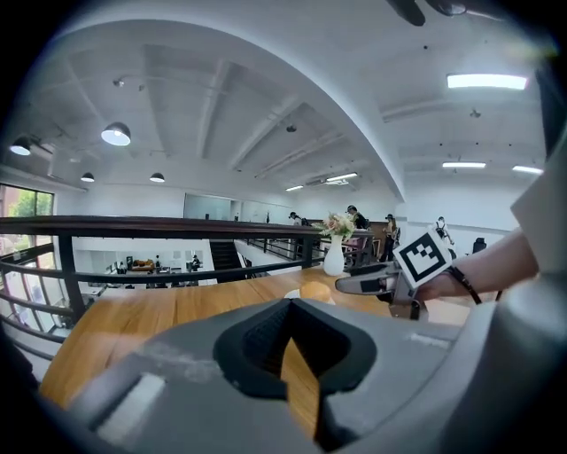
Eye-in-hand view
point (310, 175) vs point (191, 128) nearer = Point (191, 128)
more remote of point (387, 283) and point (244, 127) = Point (244, 127)
farther one between point (342, 220) and point (301, 157) = Point (301, 157)
distance from camera to point (303, 156) = 4.1 metres
